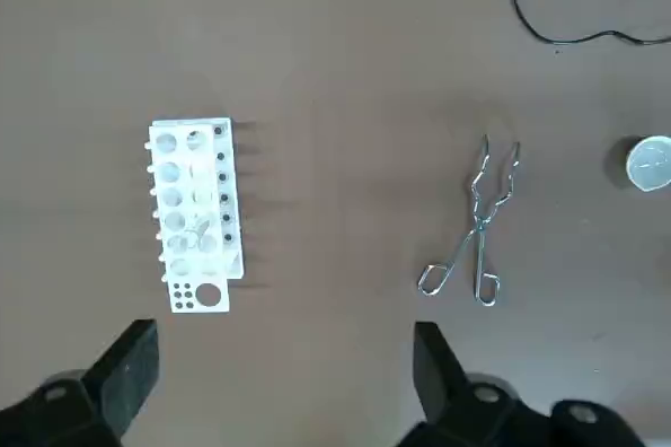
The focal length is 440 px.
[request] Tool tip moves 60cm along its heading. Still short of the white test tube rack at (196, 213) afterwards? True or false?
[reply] false
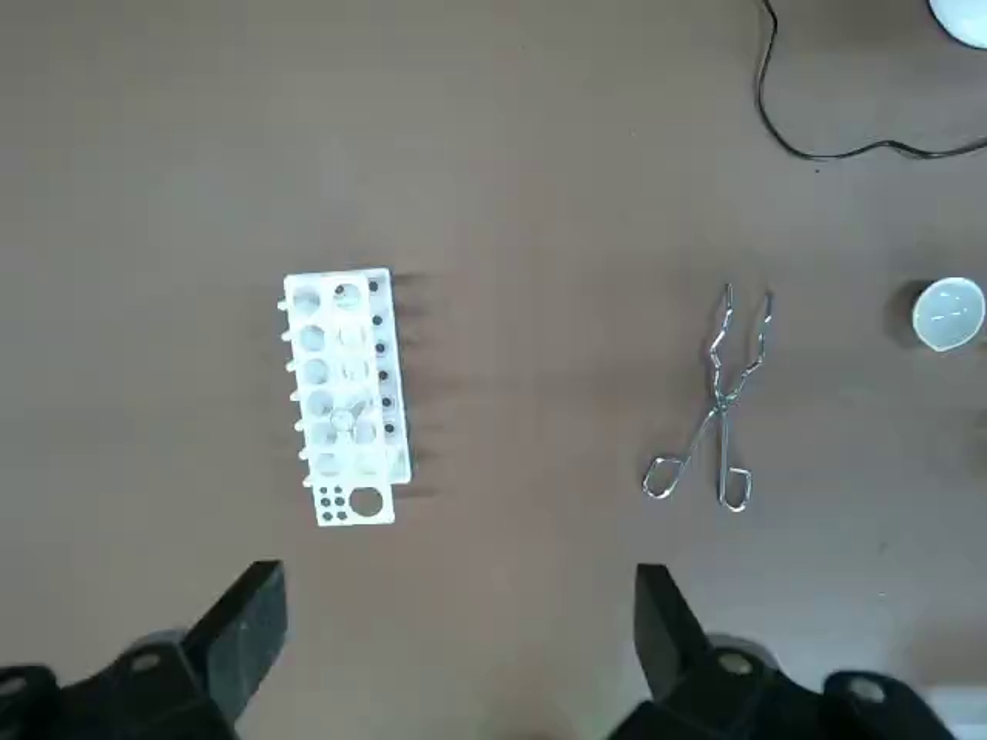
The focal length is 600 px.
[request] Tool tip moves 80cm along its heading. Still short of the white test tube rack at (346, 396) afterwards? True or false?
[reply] false
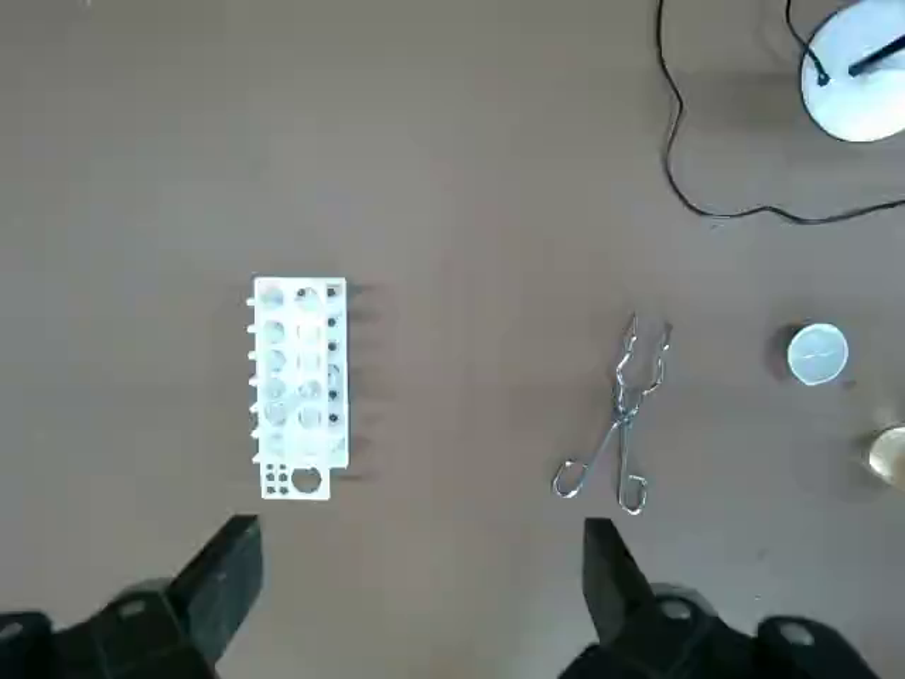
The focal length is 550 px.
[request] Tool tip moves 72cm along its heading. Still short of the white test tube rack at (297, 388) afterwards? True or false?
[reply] false
